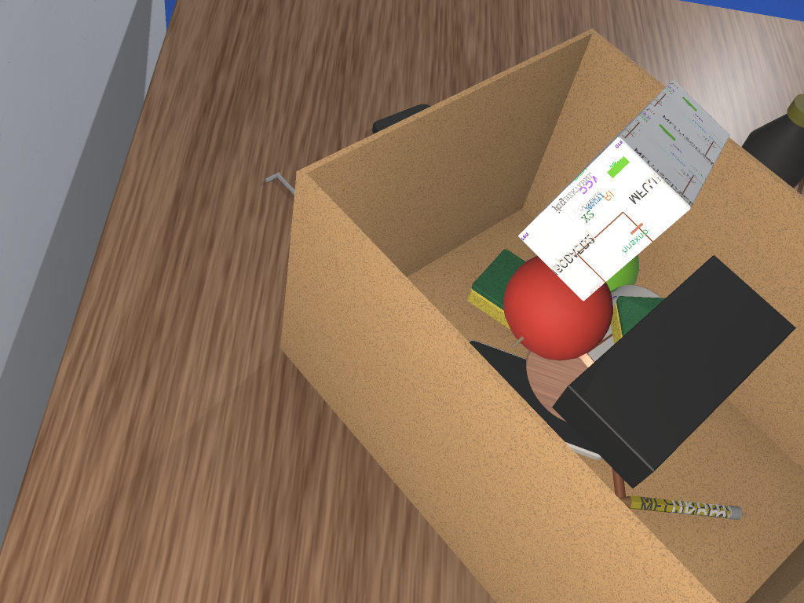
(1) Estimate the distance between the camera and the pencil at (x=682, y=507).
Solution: approx. 72.7 cm
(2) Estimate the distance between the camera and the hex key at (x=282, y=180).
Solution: approx. 88.3 cm
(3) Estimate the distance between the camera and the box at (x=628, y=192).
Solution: approx. 53.7 cm
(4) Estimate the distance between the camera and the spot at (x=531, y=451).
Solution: approx. 53.7 cm
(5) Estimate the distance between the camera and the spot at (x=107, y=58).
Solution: approx. 97.6 cm
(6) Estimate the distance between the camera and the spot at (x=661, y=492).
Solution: approx. 75.0 cm
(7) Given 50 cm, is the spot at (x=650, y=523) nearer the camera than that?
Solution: no
